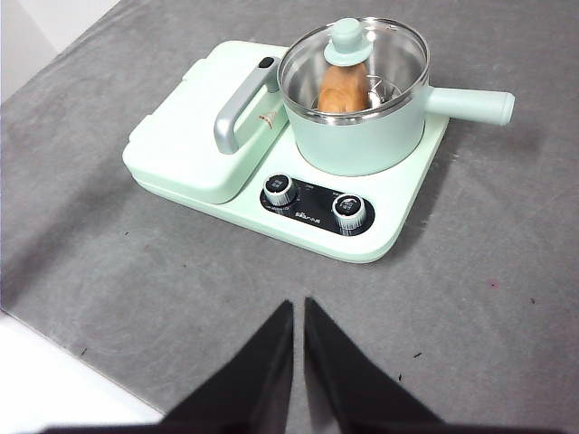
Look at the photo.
The distance from the orange-brown potato near (344, 88) to the steamer near (363, 136) is 5.7 cm.
The distance between the lens and the point at (447, 178) is 49.5 cm.
Seen from the camera, the steamer near (363, 136) lies at a depth of 40.5 cm.
By my estimate, the orange-brown potato near (344, 88) is 41.9 cm from the camera.
Given the point at (280, 40) and the point at (345, 297), the farther one from the lens is the point at (280, 40).
The distance between the camera and the point at (105, 209) comes out to 58.5 cm.
In camera coordinates, the point at (342, 187) has a depth of 45.1 cm.
The point at (345, 297) and the point at (193, 420) sit about 37.8 cm from each other.
